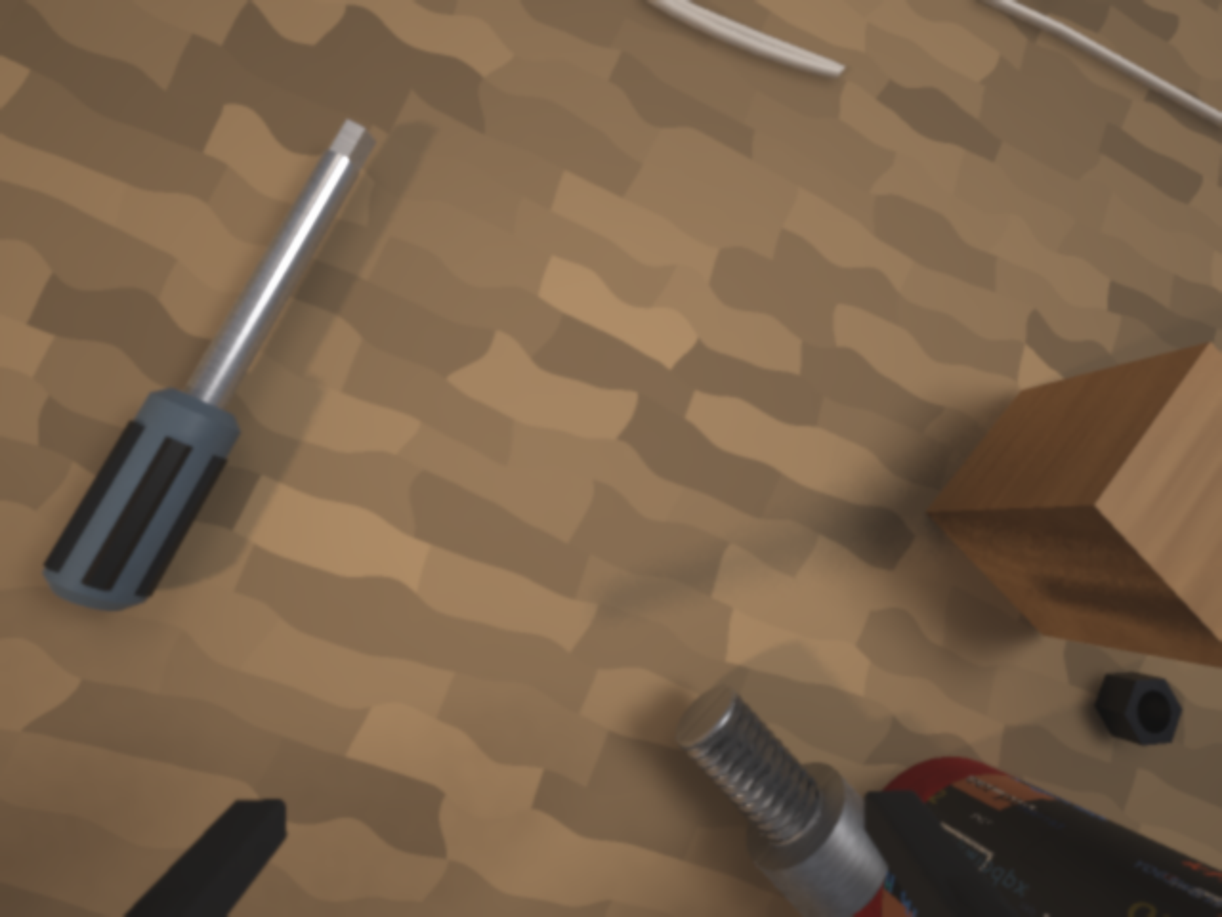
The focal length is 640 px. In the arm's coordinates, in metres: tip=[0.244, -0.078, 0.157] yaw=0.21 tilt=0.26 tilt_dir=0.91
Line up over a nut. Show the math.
Nut: pixel (1152, 707)
Going straight down, the gripper lands at: (536, 704)
Offset right in the picture ≈ 0.194 m
Offset up in the picture ≈ -0.012 m
Picture right, in the arm's axes = (cos(yaw), sin(yaw)) = (cos(0.21), sin(0.21)) = (0.978, 0.208)
Picture up, in the arm's axes = (-sin(yaw), cos(yaw)) = (-0.208, 0.978)
Move = offset right · picture right + offset up · picture up = 0.194 · (0.978, 0.208) + (-0.012) · (-0.208, 0.978) = (0.192, 0.029) m
New position = tip + move = (0.244, -0.078) + (0.192, 0.029) = (0.436, -0.049) m
Distance to move = √(0.192² + 0.029²) = 0.194 m
Lined up already (within 0.02 m)? 0.194 ≥ 0.02, so no
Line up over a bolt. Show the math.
Bolt: pixel (785, 807)
Going straight down, the gripper lands at: (536, 704)
Offset right in the picture ≈ 0.057 m
Offset up in the picture ≈ -0.020 m
Picture right, in the arm's axes = (cos(yaw), sin(yaw)) = (cos(0.21), sin(0.21)) = (0.978, 0.208)
Picture up, in the arm's axes = (-sin(yaw), cos(yaw)) = (-0.208, 0.978)
Move = offset right · picture right + offset up · picture up = 0.057 · (0.978, 0.208) + (-0.020) · (-0.208, 0.978) = (0.060, -0.008) m
New position = tip + move = (0.244, -0.078) + (0.060, -0.008) = (0.304, -0.086) m
Distance to move = √(0.060² + (-0.008)²) = 0.061 m
Lined up already (within 0.02 m)? 0.061 ≥ 0.02, so no
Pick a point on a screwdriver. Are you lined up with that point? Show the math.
Screwdriver: pixel (191, 423)
Going straight down, the gripper lands at: (536, 704)
Offset right in the picture ≈ -0.078 m
Offset up in the picture ≈ 0.071 m
Picture right, in the arm's axes = (cos(yaw), sin(yaw)) = (cos(0.21), sin(0.21)) = (0.978, 0.208)
Picture up, in the arm's axes = (-sin(yaw), cos(yaw)) = (-0.208, 0.978)
Move = offset right · picture right + offset up · picture up = -0.078 · (0.978, 0.208) + 0.071 · (-0.208, 0.978) = (-0.091, 0.053) m
New position = tip + move = (0.244, -0.078) + (-0.091, 0.053) = (0.153, -0.025) m
Distance to move = √((-0.091)² + 0.053²) = 0.105 m
Lined up (within 0.02 m)? 0.105 ≥ 0.02, so no
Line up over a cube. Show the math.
Cube: pixel (1104, 507)
Going straight down, the gripper lands at: (536, 704)
Offset right in the picture ≈ 0.123 m
Offset up in the picture ≈ 0.049 m
Picture right, in the arm's axes = (cos(yaw), sin(yaw)) = (cos(0.21), sin(0.21)) = (0.978, 0.208)
Picture up, in the arm's axes = (-sin(yaw), cos(yaw)) = (-0.208, 0.978)
Move = offset right · picture right + offset up · picture up = 0.123 · (0.978, 0.208) + 0.049 · (-0.208, 0.978) = (0.110, 0.074) m
New position = tip + move = (0.244, -0.078) + (0.110, 0.074) = (0.354, -0.004) m
Distance to move = √(0.110² + 0.074²) = 0.133 m
Lined up already (within 0.02 m)? 0.133 ≥ 0.02, so no
